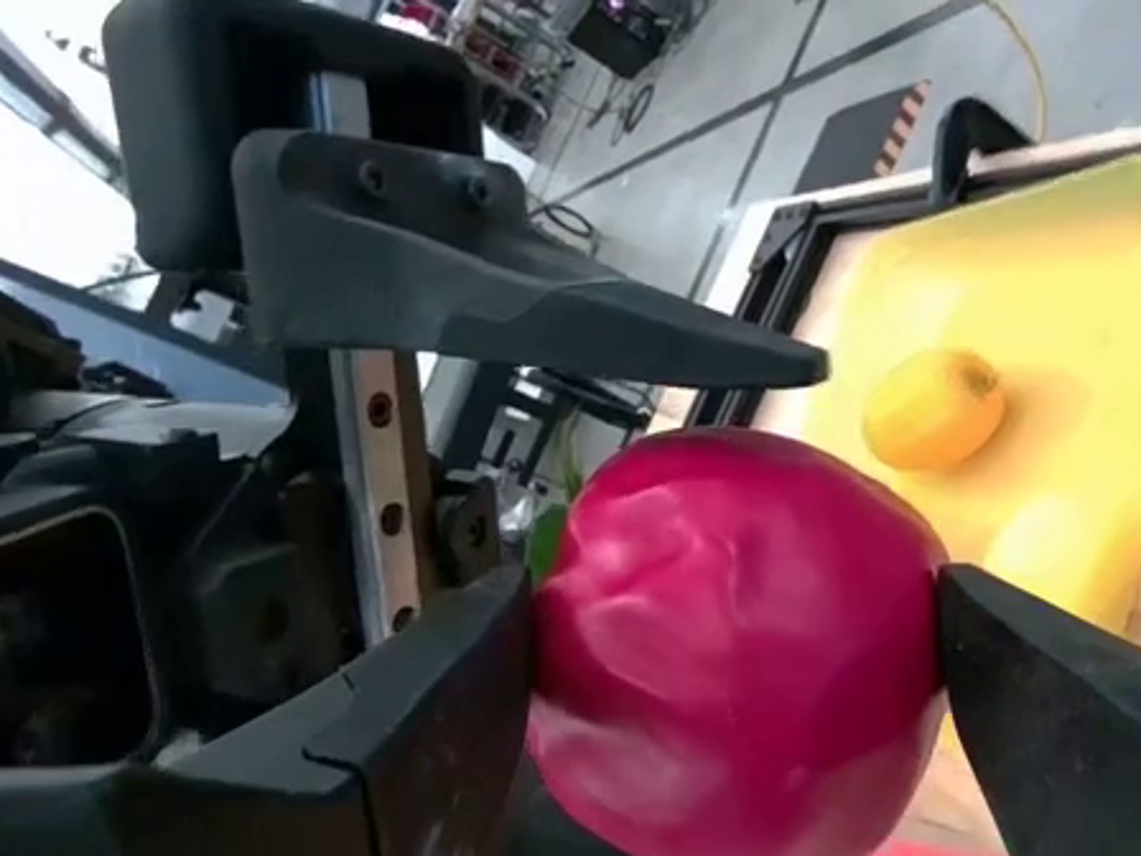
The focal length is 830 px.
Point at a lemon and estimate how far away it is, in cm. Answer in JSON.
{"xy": [935, 408], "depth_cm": 42.2}
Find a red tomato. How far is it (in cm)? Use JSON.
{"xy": [732, 653], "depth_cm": 9.5}
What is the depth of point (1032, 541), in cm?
34.8
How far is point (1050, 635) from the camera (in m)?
0.083
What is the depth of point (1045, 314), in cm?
44.0
